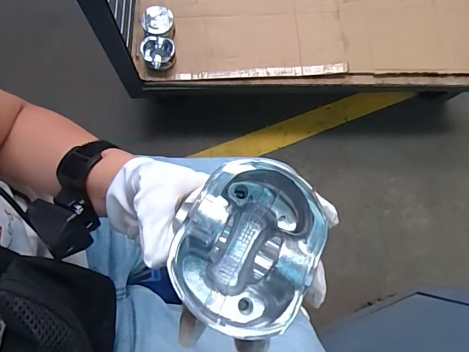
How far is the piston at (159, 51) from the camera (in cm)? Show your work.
Endpoints: (157, 35), (157, 72)
True size ≈ 9.8 cm
Size in pixels = 72 − 35 = 37 px
Focal length ≈ 360 px
Depth = focal length × true size ÷ size in pixels = 360 × 9.8 ÷ 37 = 95.4 cm
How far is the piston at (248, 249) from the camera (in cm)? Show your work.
Endpoints: (248, 157), (248, 341)
True size ≈ 10.1 cm
Size in pixels = 341 − 157 = 184 px
Depth = focal length × true size ÷ size in pixels = 360 × 10.1 ÷ 184 = 19.8 cm
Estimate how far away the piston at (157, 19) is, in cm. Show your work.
Endpoints: (140, 21), (174, 21)
True size ≈ 9.4 cm
Size in pixels = 174 − 140 = 34 px
Depth = focal length × true size ÷ size in pixels = 360 × 9.4 ÷ 34 = 99.5 cm
